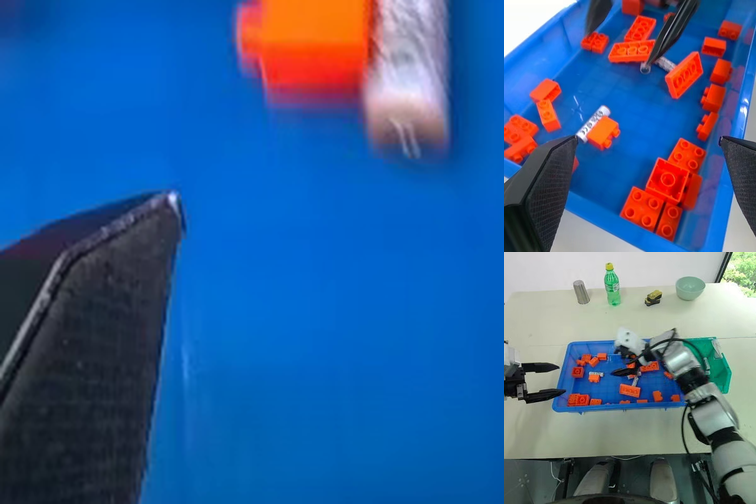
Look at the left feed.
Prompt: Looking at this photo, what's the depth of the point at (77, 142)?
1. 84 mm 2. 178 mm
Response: 2.

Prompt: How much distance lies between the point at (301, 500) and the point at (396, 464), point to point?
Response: 15 mm.

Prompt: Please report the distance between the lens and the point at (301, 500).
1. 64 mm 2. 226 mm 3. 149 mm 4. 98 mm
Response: 3.

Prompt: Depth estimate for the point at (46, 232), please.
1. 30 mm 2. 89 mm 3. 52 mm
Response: 2.

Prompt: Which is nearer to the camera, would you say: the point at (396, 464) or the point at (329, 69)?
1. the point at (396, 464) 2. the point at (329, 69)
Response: 1.

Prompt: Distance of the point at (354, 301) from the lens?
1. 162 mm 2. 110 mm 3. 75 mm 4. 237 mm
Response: 1.

